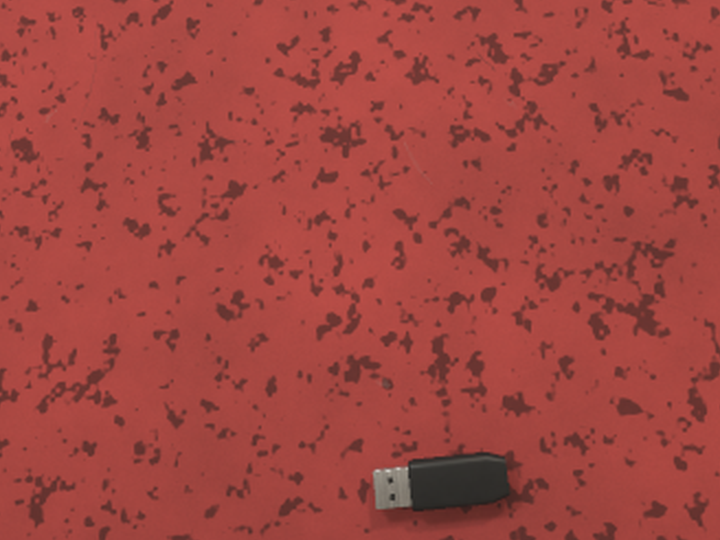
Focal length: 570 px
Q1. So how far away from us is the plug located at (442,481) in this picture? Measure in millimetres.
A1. roughly 184 millimetres

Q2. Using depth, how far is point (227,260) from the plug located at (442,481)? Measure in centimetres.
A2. roughly 11.0 centimetres

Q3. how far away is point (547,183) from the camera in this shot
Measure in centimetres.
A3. roughly 20.1 centimetres

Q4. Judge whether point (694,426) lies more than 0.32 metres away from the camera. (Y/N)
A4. N

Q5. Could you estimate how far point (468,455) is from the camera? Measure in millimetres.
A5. roughly 185 millimetres

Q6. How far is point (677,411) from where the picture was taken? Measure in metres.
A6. roughly 0.181 metres

